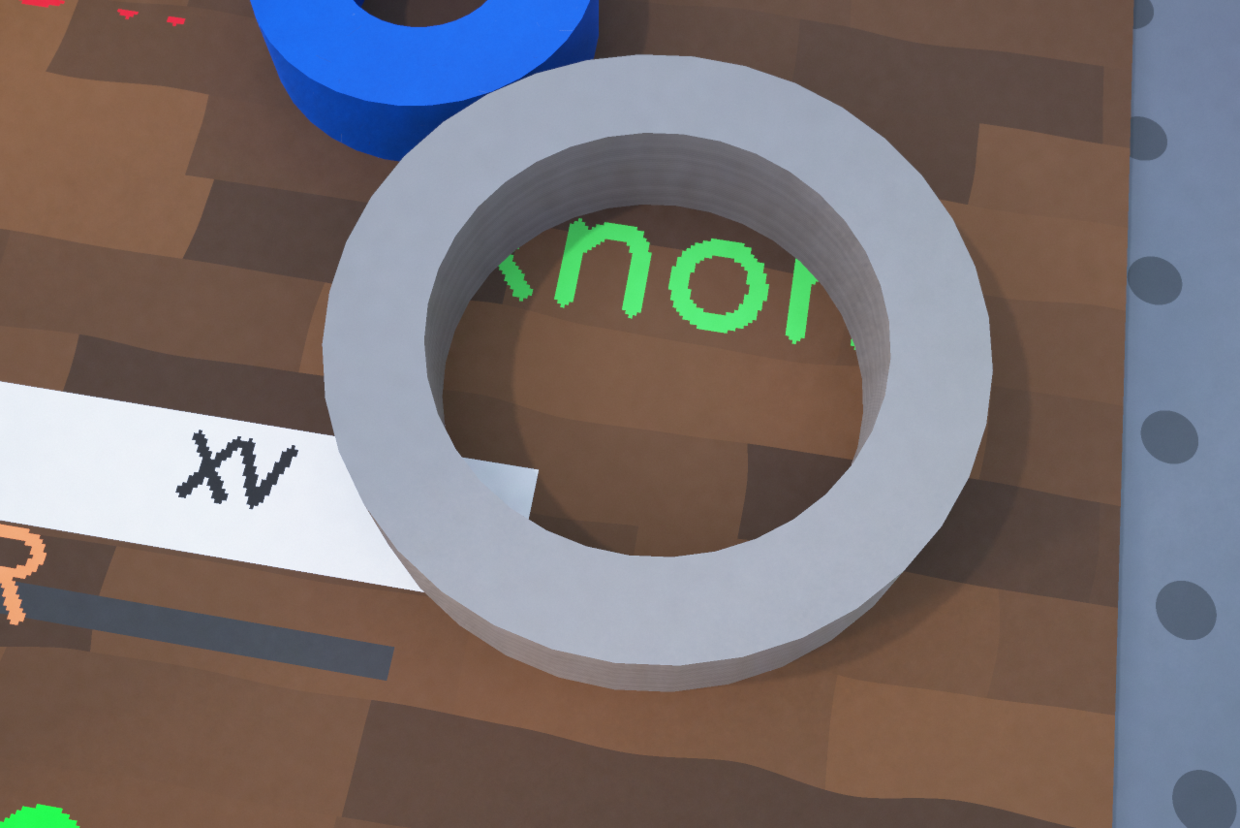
Question: Find the distance between the spot at 235,135 and the camera. Round it. Say it as you would aloud.
Answer: Twenty-five centimetres.

Question: Find the distance between the spot at 686,500 and the camera. Round it. Say it as you would aloud.
Answer: Twenty-two centimetres.

Question: Find the distance between the spot at 1165,728 and the camera. Round it. Say it as you would aloud.
Answer: Twenty-one centimetres.

